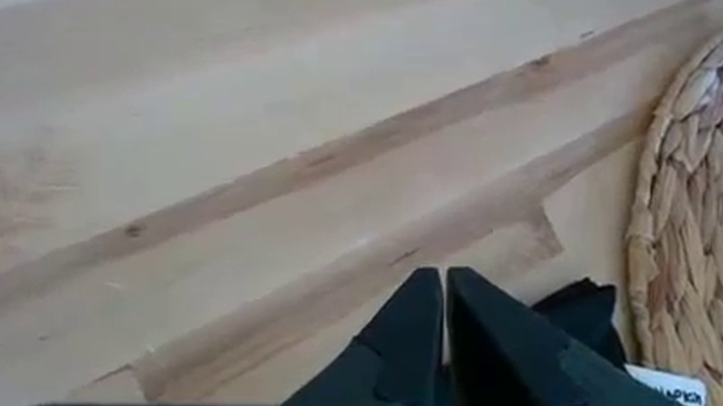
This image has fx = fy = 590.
The front-to-back separation from the surface at [497, 339] back to the surface at [316, 35] is 0.16 metres.
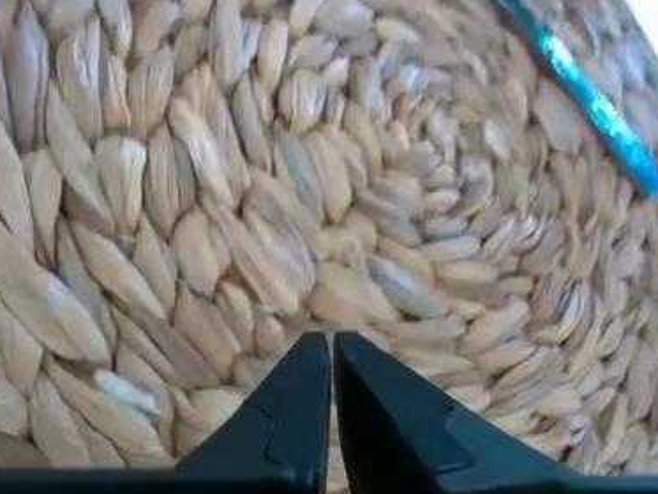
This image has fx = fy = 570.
The front-to-back separation from the surface at [484, 470] back to the surface at [484, 149] is 0.18 metres.
